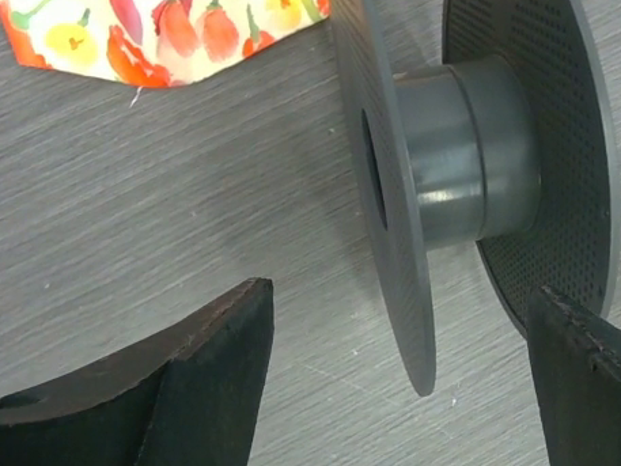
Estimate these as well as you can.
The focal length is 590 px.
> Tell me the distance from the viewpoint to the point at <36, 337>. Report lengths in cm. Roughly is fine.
37 cm or so.
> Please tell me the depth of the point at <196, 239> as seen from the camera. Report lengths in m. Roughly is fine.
It's 0.37 m away.
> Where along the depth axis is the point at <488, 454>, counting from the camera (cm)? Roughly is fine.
I'd say 37 cm.
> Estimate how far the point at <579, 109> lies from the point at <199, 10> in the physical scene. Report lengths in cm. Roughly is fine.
It comes to 24 cm.
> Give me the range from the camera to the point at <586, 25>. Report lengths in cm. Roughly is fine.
16 cm or so.
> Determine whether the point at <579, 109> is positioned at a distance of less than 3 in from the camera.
Nope
